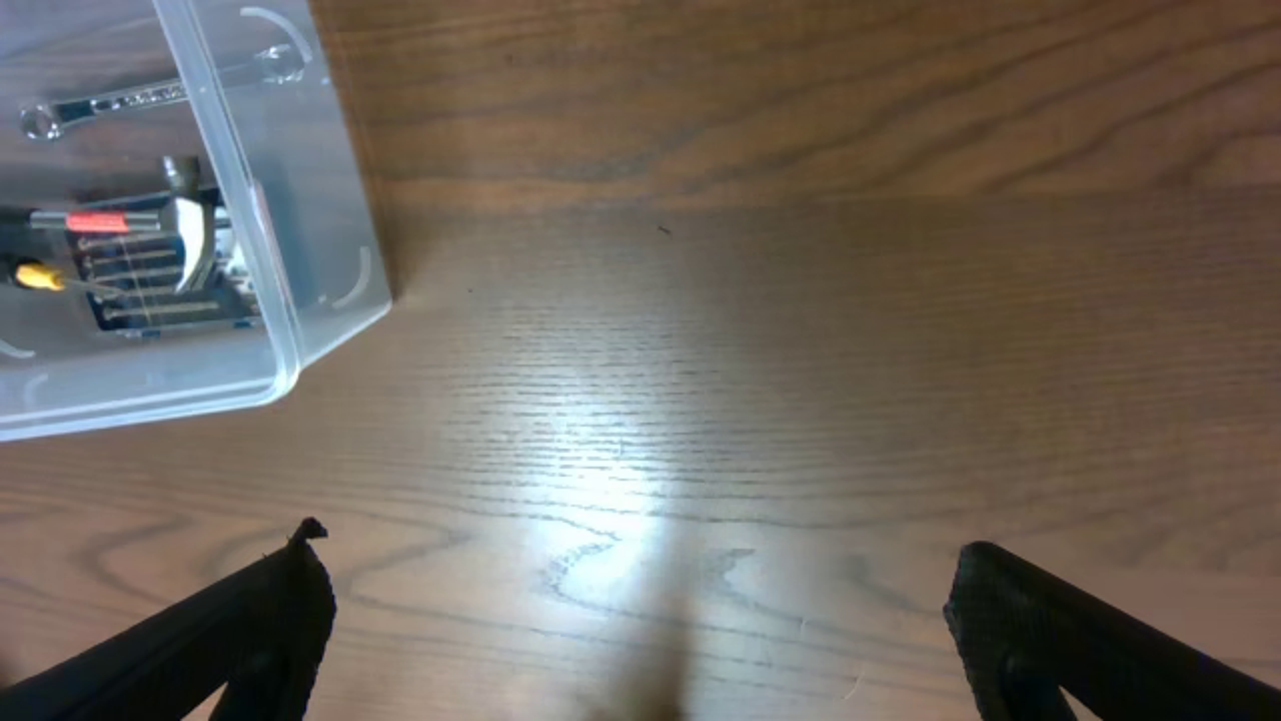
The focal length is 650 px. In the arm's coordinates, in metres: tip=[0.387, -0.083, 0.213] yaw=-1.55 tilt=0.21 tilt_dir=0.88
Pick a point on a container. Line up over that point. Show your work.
Container: at (113, 361)
Going straight down, the gripper lands at: (712, 295)
Error right in the picture ≈ -0.334 m
Error up in the picture ≈ -0.046 m
Picture right, in the arm's axes = (cos(yaw), sin(yaw)) = (cos(-1.55), sin(-1.55)) = (0.021, -1.000)
Picture up, in the arm's axes = (-sin(yaw), cos(yaw)) = (1.000, 0.021)
Move = error right * picture right + error up * picture up = -0.334 * (0.021, -1.000) + (-0.046) * (1.000, 0.021) = (-0.053, 0.333) m
Target = tip + move = (0.387, -0.083) + (-0.053, 0.333) = (0.334, 0.250) m
Length of the move = sqrt((-0.053)^2 + 0.333^2) = 0.337 m
Already lined up (within 0.02 m)? 0.337 >= 0.02, so no
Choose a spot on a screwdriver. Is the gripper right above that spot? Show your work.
Screwdriver: at (33, 277)
Going straight down, the gripper lands at: (712, 295)
Error right in the picture ≈ -0.377 m
Error up in the picture ≈ 0.000 m
Picture right, in the arm's axes = (cos(yaw), sin(yaw)) = (cos(-1.55), sin(-1.55)) = (0.021, -1.000)
Picture up, in the arm's axes = (-sin(yaw), cos(yaw)) = (1.000, 0.021)
Move = error right * picture right + error up * picture up = -0.377 * (0.021, -1.000) + 0.000 * (1.000, 0.021) = (-0.008, 0.377) m
Target = tip + move = (0.387, -0.083) + (-0.008, 0.377) = (0.379, 0.294) m
Length of the move = sqrt((-0.008)^2 + 0.377^2) = 0.377 m
Lined up (within 0.02 m)? 0.377 >= 0.02, so no
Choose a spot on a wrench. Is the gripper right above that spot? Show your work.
Wrench: at (277, 67)
Going straight down, the gripper lands at: (712, 295)
Error right in the picture ≈ -0.210 m
Error up in the picture ≈ 0.104 m
Picture right, in the arm's axes = (cos(yaw), sin(yaw)) = (cos(-1.55), sin(-1.55)) = (0.021, -1.000)
Picture up, in the arm's axes = (-sin(yaw), cos(yaw)) = (1.000, 0.021)
Move = error right * picture right + error up * picture up = -0.210 * (0.021, -1.000) + 0.104 * (1.000, 0.021) = (0.100, 0.212) m
Target = tip + move = (0.387, -0.083) + (0.100, 0.212) = (0.487, 0.129) m
Length of the move = sqrt(0.100^2 + 0.212^2) = 0.234 m
Lined up (within 0.02 m)? 0.234 >= 0.02, so no
